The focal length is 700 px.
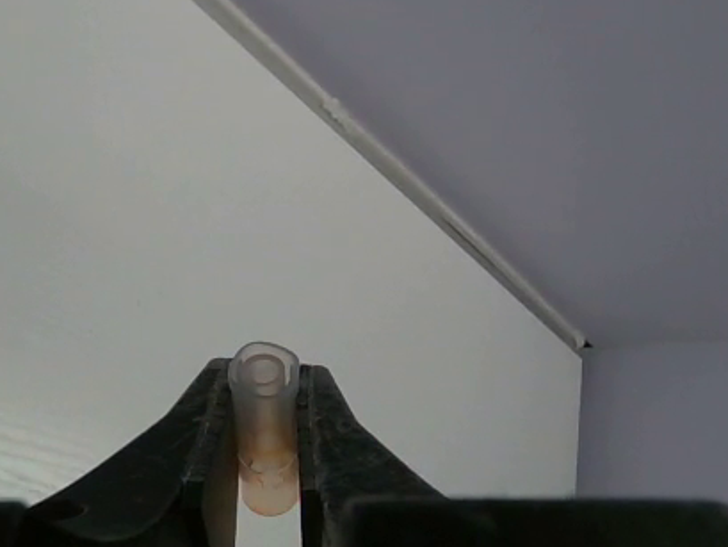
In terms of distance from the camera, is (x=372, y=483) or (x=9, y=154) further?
(x=9, y=154)

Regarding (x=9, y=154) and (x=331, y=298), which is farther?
(x=331, y=298)

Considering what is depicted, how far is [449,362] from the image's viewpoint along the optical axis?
2.124 feet

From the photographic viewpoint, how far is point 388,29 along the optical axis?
0.50 m

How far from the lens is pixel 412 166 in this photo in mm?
641

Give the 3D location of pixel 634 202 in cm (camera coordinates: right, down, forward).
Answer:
(23.6, -6.2, 63.8)

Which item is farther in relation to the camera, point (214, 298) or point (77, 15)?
point (214, 298)

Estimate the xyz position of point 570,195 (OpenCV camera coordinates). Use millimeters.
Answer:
(183, -69, 646)

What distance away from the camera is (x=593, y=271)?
770 mm

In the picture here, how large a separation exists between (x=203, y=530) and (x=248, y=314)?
0.38m

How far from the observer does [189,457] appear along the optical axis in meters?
0.09

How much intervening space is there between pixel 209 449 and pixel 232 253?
364mm

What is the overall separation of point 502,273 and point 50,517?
0.73m

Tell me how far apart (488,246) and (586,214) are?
110 mm

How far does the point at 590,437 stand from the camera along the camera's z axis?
888 millimetres

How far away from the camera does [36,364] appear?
33.1 cm

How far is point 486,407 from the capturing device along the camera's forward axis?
0.69 metres

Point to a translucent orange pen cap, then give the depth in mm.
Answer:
(262, 430), 123 mm
